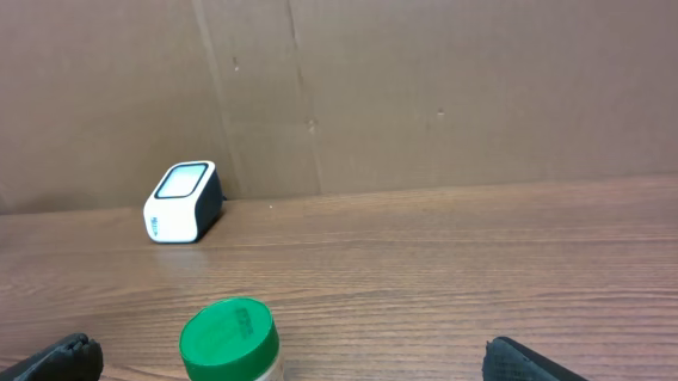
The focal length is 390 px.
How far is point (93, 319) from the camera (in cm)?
44.7
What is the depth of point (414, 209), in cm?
55.3
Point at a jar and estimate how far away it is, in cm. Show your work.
Pixel: (229, 350)
Edge pixels: (191, 380), (282, 356)
Apparent size = sqrt((282 - 191)^2 + (380 - 356)^2) = 94 px
Physical size: about 6.1 cm
Depth = focal length * physical size / apparent size = 390 * 6.1 / 94 = 25.3 cm
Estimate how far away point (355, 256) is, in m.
0.474
